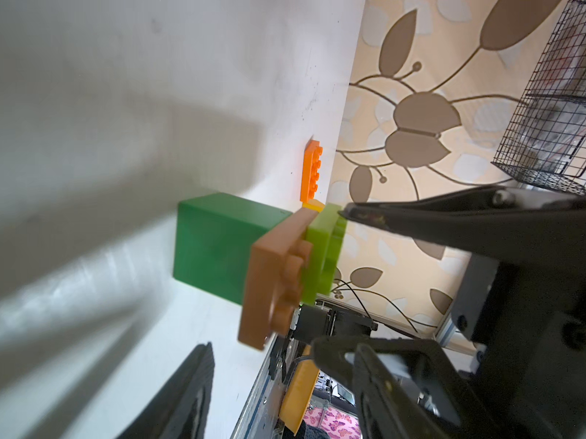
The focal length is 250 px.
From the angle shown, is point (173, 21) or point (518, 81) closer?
point (173, 21)

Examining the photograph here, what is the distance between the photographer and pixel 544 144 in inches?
15.31

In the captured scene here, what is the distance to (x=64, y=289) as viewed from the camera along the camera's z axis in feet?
0.193

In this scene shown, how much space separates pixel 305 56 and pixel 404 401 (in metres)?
0.208

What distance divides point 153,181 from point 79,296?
3.6 centimetres

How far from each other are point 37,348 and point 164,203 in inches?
1.85

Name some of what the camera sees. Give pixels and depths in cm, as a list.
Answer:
- brown plate (272, 266): 6.9 cm
- dark green brick (215, 243): 9.2 cm

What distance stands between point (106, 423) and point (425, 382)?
13.4 cm

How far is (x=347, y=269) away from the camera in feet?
2.489

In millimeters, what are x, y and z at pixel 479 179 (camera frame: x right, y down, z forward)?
(418, -85, 564)

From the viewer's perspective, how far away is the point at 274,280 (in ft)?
0.229

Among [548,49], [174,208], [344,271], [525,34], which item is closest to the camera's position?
[174,208]

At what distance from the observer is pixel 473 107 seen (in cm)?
51.6

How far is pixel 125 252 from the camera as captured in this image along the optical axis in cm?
7.4

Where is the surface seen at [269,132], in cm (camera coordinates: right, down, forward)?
(-1.6, -5.3, 15.8)

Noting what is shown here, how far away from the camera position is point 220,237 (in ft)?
0.299

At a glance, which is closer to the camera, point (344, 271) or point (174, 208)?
point (174, 208)

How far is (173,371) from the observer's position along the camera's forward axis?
0.116 metres
